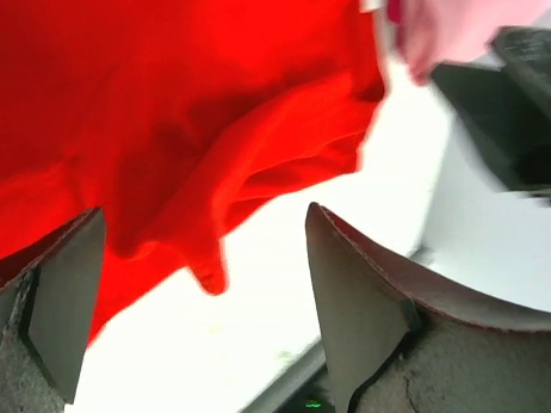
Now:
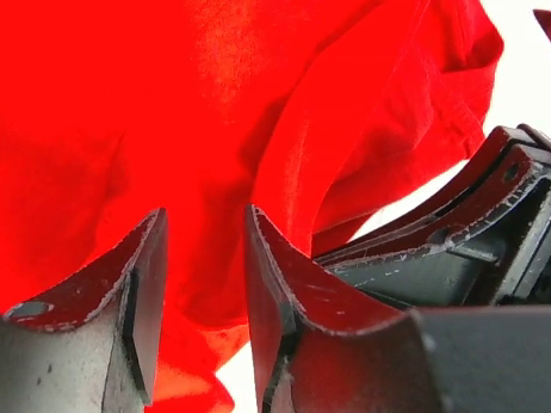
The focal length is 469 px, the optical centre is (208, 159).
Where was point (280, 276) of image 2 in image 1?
on the gripper
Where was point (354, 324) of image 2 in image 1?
on the gripper
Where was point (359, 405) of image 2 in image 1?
on the gripper
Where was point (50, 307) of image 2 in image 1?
on the gripper
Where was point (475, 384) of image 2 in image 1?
on the gripper
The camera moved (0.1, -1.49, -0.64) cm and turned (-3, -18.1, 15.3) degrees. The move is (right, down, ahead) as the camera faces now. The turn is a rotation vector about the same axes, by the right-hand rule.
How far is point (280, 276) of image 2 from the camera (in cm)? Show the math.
In image 1: it moves with the camera, so can't triangulate
Depth by eye ~ 8.8 cm
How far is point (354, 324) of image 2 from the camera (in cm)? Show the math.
In image 1: it moves with the camera, so can't triangulate
Depth by eye ~ 3.9 cm
